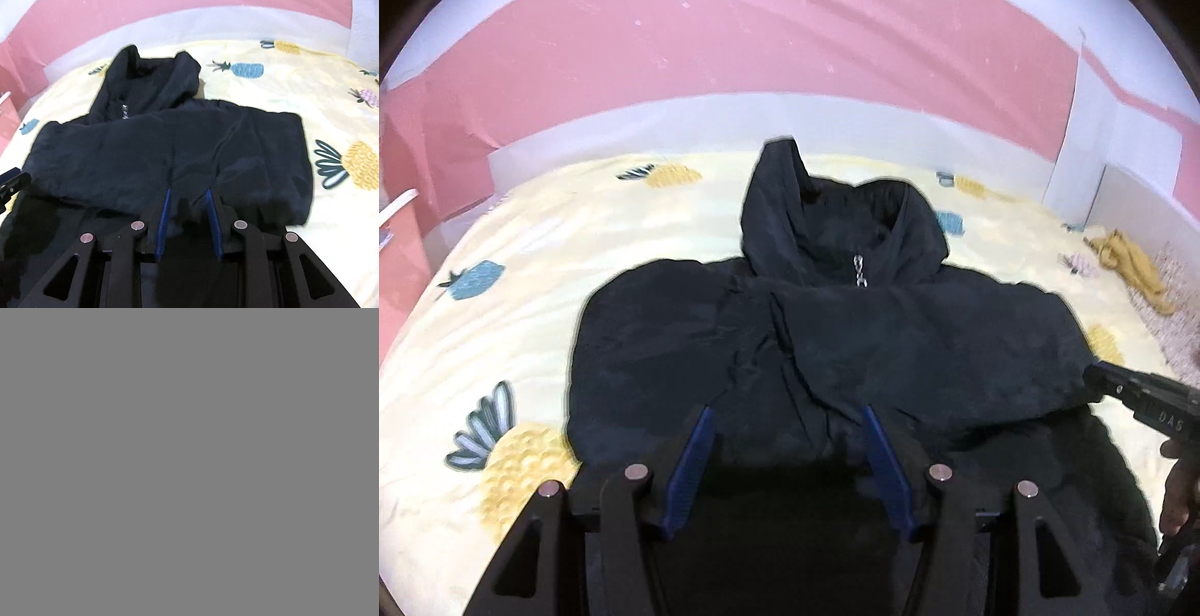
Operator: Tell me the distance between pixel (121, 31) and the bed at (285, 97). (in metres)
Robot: About 0.694 meters
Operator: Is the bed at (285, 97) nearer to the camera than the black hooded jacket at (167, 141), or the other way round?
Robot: The black hooded jacket
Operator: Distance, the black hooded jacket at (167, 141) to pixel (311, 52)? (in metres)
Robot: About 0.741 meters
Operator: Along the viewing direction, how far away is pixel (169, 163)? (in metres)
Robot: About 0.168 meters
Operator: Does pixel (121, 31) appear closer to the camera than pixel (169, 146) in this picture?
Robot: No
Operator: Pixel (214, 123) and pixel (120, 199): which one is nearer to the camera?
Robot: Pixel (120, 199)
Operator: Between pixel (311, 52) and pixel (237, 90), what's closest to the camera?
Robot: Pixel (237, 90)
